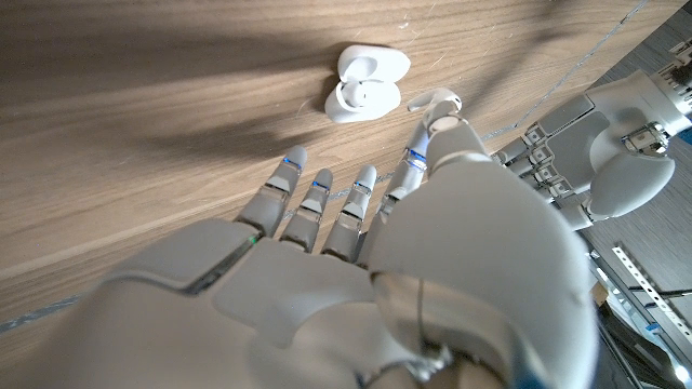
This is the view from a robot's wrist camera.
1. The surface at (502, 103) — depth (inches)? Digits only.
14.4
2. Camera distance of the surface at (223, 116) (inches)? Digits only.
6.0
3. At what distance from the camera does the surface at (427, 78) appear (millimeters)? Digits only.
227
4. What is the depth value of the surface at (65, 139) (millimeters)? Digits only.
120
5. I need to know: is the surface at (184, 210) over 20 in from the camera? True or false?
False.
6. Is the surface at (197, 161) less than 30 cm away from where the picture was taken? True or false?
True.
